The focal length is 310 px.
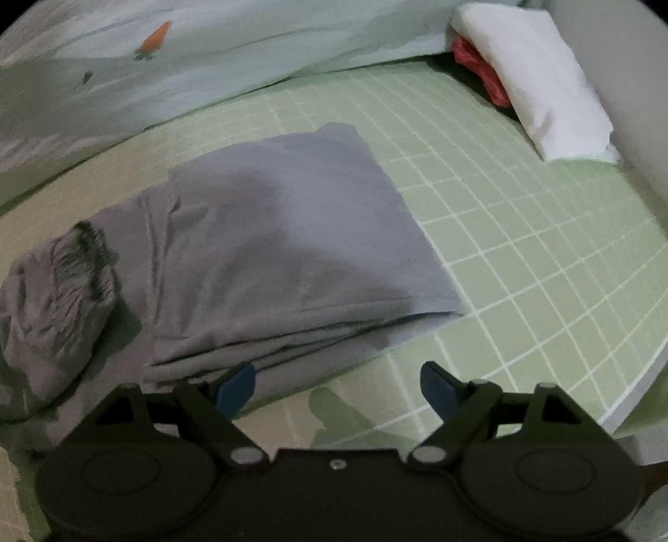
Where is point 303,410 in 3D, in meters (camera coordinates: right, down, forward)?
(-0.025, 0.076, 0.187)

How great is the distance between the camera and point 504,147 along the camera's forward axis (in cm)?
34.4

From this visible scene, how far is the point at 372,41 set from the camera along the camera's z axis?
0.408 m

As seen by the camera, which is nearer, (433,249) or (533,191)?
(433,249)

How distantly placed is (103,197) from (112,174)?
5.6 cm

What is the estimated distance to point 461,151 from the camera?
1.081 ft

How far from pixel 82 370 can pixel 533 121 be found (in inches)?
24.22

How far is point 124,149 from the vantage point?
1.184 ft

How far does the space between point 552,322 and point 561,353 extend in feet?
0.094

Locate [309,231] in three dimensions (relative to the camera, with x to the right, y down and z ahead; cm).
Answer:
(-2.8, -5.1, 25.8)

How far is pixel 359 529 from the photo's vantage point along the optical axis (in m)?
0.038

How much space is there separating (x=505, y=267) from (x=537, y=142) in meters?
0.261

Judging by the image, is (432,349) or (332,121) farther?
(332,121)

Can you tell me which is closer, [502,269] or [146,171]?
[502,269]

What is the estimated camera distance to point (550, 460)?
4.6 cm

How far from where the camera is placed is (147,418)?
0.204ft

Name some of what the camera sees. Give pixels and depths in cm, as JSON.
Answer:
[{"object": "grey pants", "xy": [267, 233], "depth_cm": 25.6}, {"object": "white folded cloth", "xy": [538, 79], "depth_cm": 33.0}, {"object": "green checked bed", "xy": [521, 259], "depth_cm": 24.8}]

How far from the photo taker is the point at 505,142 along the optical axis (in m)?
0.350
